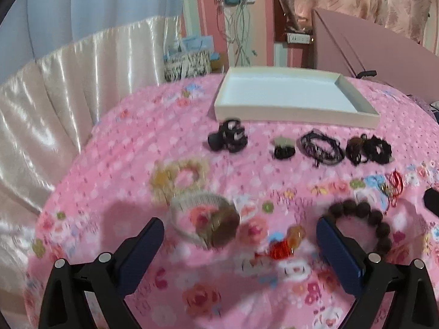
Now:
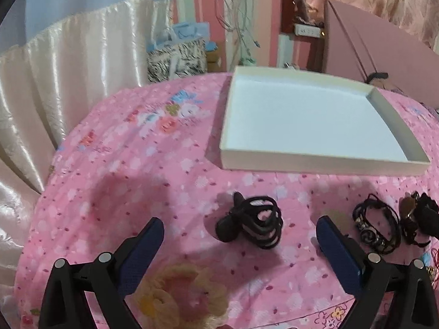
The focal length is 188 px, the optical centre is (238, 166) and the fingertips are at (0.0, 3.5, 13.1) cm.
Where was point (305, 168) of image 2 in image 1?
[268, 117]
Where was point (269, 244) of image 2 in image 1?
[239, 148]
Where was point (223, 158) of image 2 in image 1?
[216, 113]
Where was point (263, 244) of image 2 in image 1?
[235, 147]
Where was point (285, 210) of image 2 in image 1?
[253, 137]
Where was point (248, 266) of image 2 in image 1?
[226, 161]
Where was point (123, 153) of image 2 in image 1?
[152, 116]
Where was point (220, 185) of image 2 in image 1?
[214, 128]
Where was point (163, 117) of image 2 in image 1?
[179, 98]
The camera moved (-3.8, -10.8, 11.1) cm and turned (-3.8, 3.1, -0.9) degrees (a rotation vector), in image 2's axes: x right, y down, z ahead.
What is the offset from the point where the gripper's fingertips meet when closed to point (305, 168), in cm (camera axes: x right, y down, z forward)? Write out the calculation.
Match in image 1: (268, 117)
Lens distortion: small
Without the rotation = (268, 117) rotated by (3.8, -3.1, 0.9) degrees = (259, 104)
Parallax in y = 104 - 168 = -64 px
Pixels from centre = 104 - 166 = -62 px
Depth = (focal length * move down - pixels from centre * move ahead) / parallax = (188 * (-10.8) - (-62) * 11.1) / (-64) = (-2030.4 - (-688.2)) / (-64) = -1342.2 / (-64) = 21.0 cm
Right of the camera ≈ 7.7 cm
Down from the camera ≈ 0.2 cm
Offset = (right, down, depth) - fingertips = (7.7, 0.2, 21.0) - (0.0, 3.5, 13.1) = (7.7, -3.3, 7.9) cm
Would the fingertips close on that exact spot? no
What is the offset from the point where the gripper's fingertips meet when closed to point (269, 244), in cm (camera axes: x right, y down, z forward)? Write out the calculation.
Match in image 1: (239, 148)
Lens distortion: small
Without the rotation = (239, 148) rotated by (3.8, -3.1, 0.9) degrees = (229, 135)
Parallax in y = 135 - 244 = -109 px
Pixels from centre = 135 - 166 = -31 px
Depth = (focal length * move down - pixels from centre * move ahead) / parallax = (188 * (-10.8) - (-31) * 11.1) / (-109) = (-2030.4 - (-344.1)) / (-109) = -1686.3 / (-109) = 15.5 cm
Right of the camera ≈ 2.8 cm
Down from the camera ≈ 6.9 cm
Offset = (right, down, depth) - fingertips = (2.8, 6.9, 15.5) - (0.0, 3.5, 13.1) = (2.8, 3.4, 2.4) cm
Would the fingertips close on that exact spot? no
